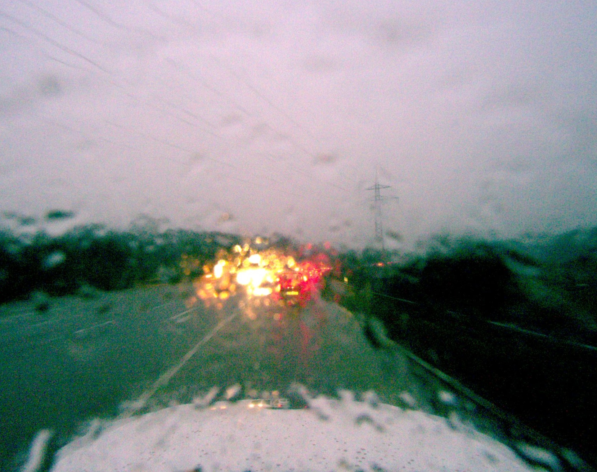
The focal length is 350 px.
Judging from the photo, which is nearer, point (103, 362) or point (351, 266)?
point (103, 362)

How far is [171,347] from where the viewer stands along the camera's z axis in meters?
6.42

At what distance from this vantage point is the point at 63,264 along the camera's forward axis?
22.0 m

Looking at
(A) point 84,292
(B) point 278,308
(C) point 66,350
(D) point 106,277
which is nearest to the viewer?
(C) point 66,350

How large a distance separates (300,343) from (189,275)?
1331 inches

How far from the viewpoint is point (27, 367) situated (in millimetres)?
5134

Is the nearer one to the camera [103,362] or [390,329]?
[103,362]

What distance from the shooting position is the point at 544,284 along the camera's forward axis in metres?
11.9

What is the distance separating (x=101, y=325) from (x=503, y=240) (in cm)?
1449

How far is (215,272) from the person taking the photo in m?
37.8

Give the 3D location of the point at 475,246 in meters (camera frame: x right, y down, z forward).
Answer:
(7.72, 0.52, 16.00)

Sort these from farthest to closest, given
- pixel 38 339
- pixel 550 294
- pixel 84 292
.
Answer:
pixel 84 292 → pixel 550 294 → pixel 38 339

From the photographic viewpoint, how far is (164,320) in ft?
32.8

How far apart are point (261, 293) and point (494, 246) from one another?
9.25m

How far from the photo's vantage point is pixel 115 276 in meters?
26.4

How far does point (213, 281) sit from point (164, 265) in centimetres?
581

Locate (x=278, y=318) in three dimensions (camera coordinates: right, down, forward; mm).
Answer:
(-801, 3191, 13432)

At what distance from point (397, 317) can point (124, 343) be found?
22.4 ft

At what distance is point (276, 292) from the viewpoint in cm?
1361

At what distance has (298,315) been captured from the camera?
13419 millimetres

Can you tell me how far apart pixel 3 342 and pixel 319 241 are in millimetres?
54947

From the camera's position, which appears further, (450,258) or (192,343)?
(450,258)

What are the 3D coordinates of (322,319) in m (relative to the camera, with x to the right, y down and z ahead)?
(0.69, 2.47, 10.28)
